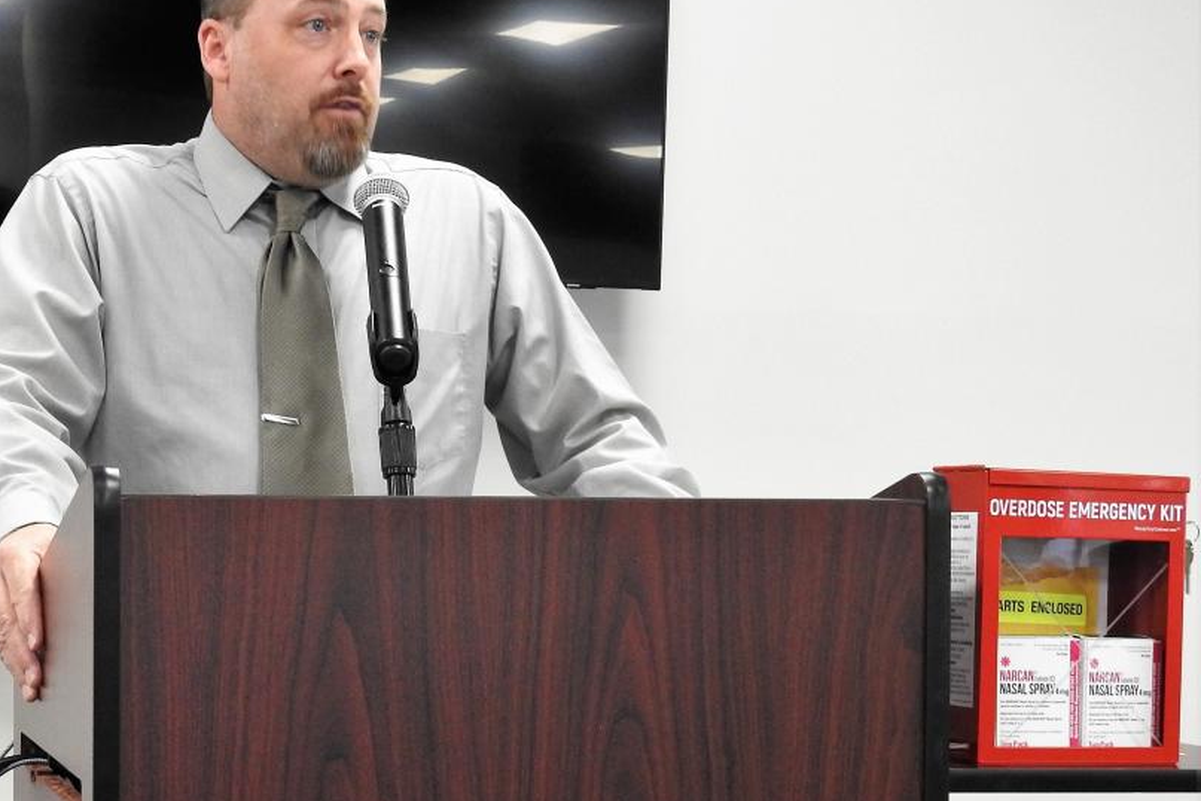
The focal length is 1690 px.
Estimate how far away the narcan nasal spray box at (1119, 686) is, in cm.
156.4
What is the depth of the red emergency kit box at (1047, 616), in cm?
155.3
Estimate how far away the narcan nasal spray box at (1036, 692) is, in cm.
152.1
